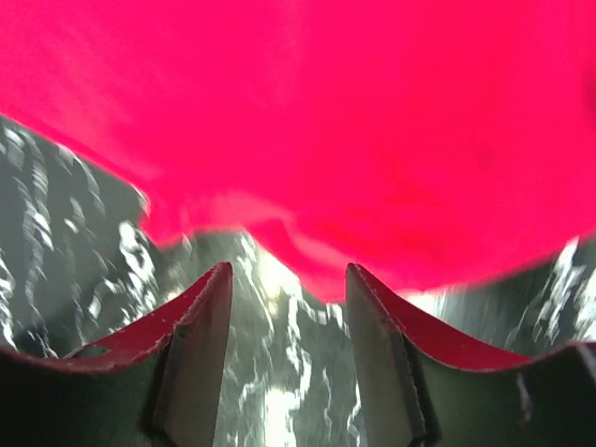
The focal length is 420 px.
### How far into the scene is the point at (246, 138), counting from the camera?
Approx. 26.1 cm.

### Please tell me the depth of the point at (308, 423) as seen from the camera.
Approx. 31.4 cm.

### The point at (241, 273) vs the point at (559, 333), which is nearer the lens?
The point at (559, 333).

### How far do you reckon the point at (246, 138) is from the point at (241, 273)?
Approx. 9.5 cm.

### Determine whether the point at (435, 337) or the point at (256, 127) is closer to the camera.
The point at (435, 337).

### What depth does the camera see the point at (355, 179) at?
Approx. 24.7 cm.

